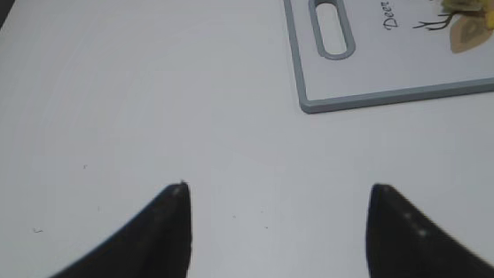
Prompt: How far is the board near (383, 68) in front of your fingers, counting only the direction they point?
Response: 12.4 in

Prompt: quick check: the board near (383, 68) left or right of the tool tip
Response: Right

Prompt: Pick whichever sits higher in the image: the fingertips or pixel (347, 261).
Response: The fingertips

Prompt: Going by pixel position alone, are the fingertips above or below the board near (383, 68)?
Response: Below

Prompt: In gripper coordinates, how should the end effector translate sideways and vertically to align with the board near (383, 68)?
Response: 4.3 in to the right, 2.0 in down

